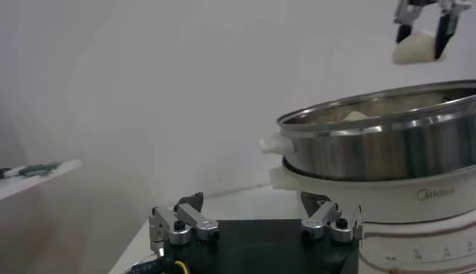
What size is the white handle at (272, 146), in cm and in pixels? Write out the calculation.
Physical size ~ 4.3 cm
Endpoints: (262, 150), (290, 140)
Size in the image = sqrt((290 - 262)**2 + (150 - 140)**2) = 30 px
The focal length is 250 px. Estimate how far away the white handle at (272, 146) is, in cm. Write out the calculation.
Distance = focal length * physical size / size in the image = 250 * 4.3 / 30 = 35.8 cm
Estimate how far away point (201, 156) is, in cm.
72.8
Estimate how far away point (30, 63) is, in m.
0.68
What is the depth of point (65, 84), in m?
0.69
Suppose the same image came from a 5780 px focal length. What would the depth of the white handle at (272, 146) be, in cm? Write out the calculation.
Distance = focal length * physical size / size in the image = 5780 * 4.3 / 30 = 828.5 cm
